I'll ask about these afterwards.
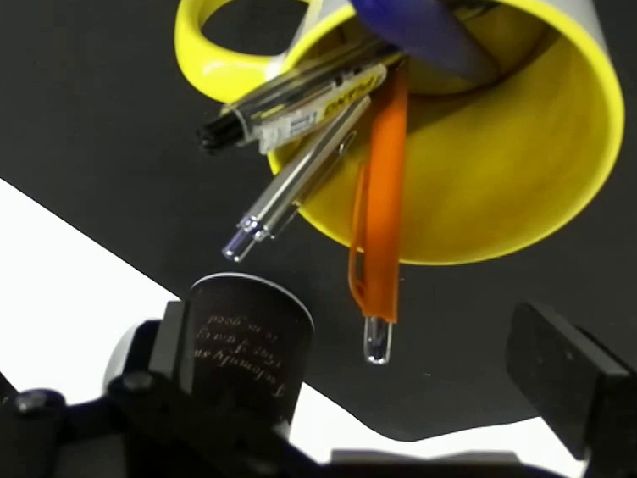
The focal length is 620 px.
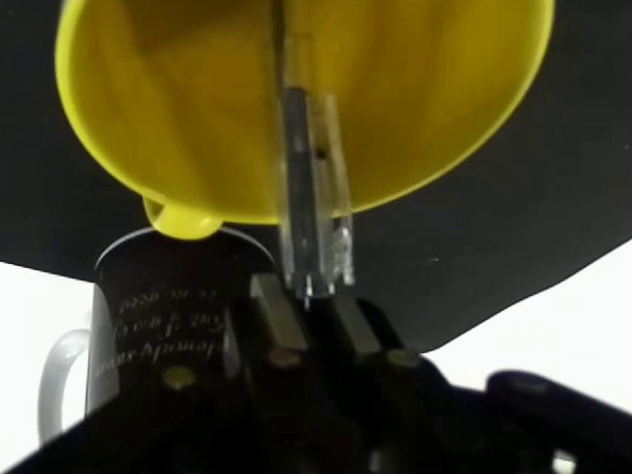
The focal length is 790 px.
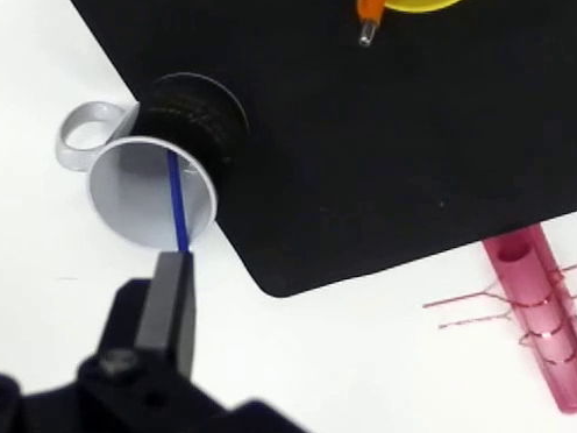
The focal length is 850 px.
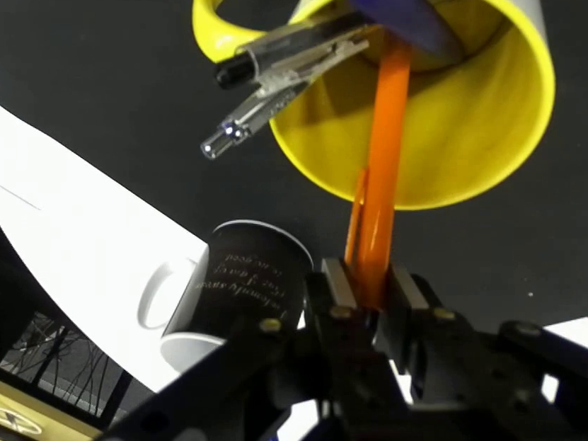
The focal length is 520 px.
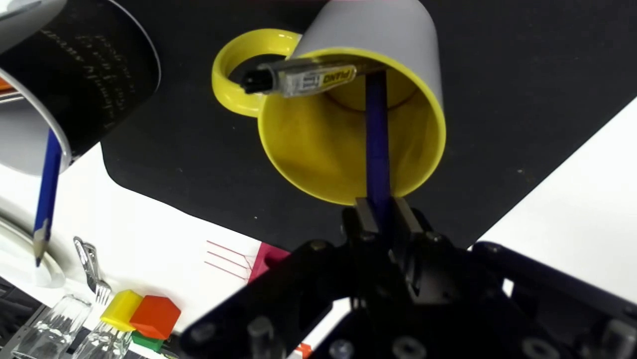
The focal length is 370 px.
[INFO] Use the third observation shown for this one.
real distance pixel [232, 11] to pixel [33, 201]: 25.0 cm
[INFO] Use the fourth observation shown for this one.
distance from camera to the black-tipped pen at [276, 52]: 14.4 cm
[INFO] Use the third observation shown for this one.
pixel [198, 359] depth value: 75.1 cm
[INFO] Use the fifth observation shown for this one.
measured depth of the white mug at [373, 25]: 15.0 cm
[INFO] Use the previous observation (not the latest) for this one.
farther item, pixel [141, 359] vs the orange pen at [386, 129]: Pixel [141, 359]
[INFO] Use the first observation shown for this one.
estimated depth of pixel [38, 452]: 9.0 cm
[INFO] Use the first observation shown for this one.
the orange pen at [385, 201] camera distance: 17.6 cm
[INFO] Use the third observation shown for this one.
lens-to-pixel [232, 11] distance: 55.5 cm
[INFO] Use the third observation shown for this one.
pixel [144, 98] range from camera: 58.4 cm
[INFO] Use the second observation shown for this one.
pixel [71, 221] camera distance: 31.9 cm
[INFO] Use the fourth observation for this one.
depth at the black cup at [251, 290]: 33.3 cm
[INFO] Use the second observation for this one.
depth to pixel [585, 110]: 30.6 cm
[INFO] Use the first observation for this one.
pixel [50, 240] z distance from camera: 38.6 cm
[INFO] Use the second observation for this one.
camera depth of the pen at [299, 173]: 15.1 cm
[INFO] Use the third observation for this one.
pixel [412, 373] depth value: 71.3 cm
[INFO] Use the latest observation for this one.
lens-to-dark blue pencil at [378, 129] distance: 16.8 cm
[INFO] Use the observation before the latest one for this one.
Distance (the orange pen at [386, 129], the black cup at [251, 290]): 19.6 cm
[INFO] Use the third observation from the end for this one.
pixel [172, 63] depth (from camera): 58.6 cm
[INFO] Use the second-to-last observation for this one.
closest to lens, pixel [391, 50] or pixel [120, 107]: Pixel [391, 50]
